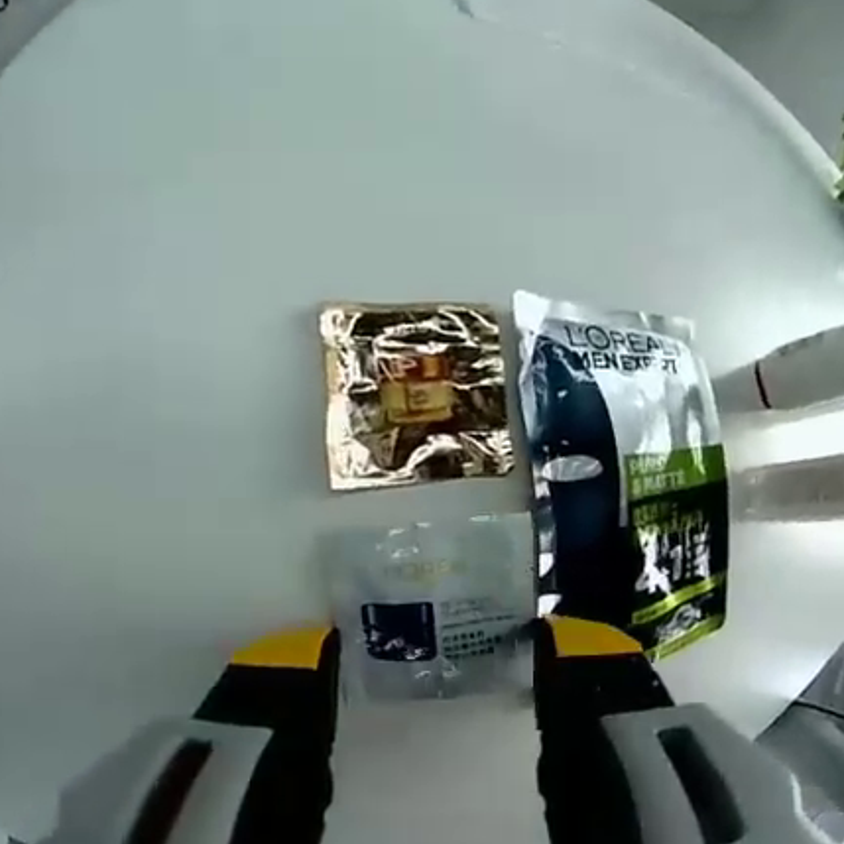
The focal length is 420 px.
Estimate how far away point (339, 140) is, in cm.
14.9
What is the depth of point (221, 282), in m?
0.131
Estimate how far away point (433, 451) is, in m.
0.136
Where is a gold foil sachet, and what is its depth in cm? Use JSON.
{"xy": [414, 370], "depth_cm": 13.8}
